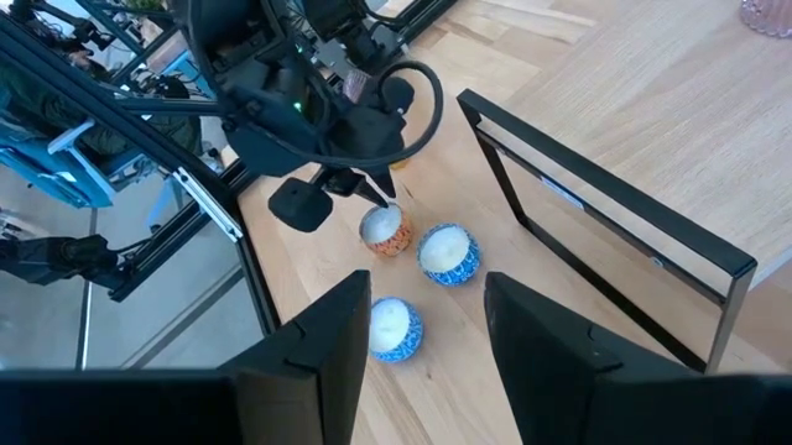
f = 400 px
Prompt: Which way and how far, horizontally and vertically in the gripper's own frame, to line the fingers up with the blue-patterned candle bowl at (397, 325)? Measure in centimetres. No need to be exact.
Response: 1 centimetre to the left and 18 centimetres down

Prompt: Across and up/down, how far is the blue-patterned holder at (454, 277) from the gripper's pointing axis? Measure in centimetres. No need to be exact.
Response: 5 centimetres to the right / 14 centimetres down

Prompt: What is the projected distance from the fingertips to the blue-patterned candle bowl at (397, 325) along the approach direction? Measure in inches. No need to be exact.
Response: 9 inches

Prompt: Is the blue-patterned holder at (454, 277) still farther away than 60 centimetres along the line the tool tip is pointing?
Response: no

